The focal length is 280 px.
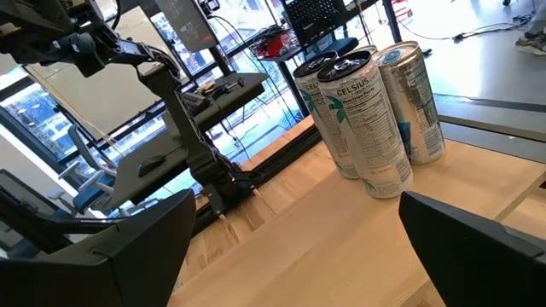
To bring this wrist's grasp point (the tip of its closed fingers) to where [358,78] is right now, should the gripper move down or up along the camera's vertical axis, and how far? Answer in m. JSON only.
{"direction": "up", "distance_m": 0.083}

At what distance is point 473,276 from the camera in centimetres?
7.2

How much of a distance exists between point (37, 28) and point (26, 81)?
11.229 ft

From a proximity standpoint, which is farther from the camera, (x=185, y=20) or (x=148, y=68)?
(x=185, y=20)

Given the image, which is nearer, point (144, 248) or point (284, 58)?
point (144, 248)

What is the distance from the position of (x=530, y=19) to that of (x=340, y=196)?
325.7 centimetres

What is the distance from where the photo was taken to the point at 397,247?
26.2 centimetres

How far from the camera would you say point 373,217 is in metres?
0.30

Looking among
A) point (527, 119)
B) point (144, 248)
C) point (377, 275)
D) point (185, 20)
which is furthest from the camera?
point (527, 119)

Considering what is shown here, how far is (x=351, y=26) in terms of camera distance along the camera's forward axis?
115.16 inches

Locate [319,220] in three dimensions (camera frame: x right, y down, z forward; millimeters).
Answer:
(50, 82, 339)

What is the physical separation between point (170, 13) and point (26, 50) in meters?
1.08

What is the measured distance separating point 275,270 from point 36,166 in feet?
11.54

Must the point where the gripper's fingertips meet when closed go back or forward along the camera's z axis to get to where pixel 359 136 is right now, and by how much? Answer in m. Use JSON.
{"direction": "forward", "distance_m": 0.159}

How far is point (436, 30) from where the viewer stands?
3.17 meters

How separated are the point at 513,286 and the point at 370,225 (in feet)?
0.80

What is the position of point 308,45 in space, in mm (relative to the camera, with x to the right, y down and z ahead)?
(260, -936, 2394)

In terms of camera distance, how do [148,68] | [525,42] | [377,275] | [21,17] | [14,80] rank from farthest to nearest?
[14,80] → [525,42] → [148,68] → [21,17] → [377,275]

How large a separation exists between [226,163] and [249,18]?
2.93m

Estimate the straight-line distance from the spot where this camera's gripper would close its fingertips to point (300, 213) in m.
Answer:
0.26

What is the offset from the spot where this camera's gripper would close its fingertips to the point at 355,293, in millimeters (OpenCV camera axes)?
(59, 109, 140)

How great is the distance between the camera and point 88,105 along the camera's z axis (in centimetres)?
282.3

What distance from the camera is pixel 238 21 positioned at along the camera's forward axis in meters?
3.21

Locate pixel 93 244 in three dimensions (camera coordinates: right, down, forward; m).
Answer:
(-0.043, 0.021, 0.063)

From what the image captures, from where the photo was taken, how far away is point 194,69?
328.5cm

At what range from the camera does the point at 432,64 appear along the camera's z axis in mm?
2680
